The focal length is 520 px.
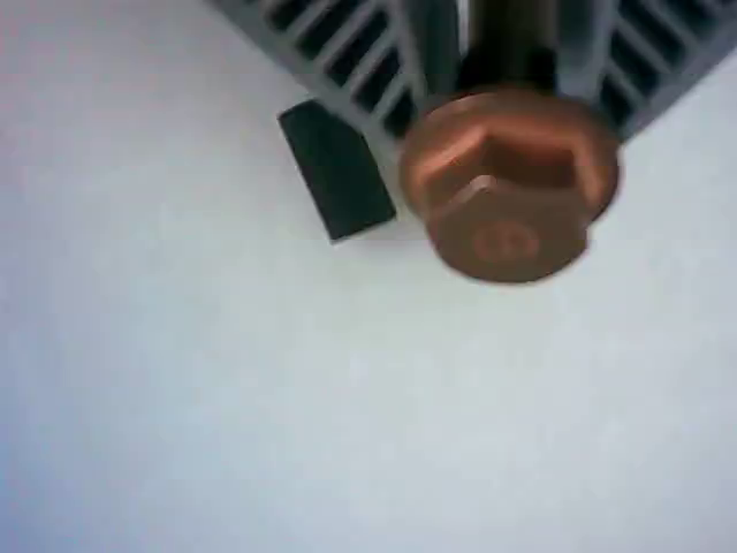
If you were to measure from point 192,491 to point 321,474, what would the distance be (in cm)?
6.0

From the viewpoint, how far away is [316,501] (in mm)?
252

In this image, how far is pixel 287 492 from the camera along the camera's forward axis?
0.251 m

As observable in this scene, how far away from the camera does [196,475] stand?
246 mm

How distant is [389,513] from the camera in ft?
0.843

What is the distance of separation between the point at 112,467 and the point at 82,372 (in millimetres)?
45

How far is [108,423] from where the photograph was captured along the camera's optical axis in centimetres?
24.4

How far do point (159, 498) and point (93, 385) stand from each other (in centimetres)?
6.0

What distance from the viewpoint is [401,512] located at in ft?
0.848

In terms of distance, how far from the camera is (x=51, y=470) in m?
0.235

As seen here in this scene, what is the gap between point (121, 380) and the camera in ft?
0.814

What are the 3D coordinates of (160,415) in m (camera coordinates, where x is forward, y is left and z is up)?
(0.249, 0.092, -0.069)

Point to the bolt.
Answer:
[507,190]

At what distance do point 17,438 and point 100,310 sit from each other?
6.6 centimetres

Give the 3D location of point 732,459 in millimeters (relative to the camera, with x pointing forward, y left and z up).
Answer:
(303, -219, -110)
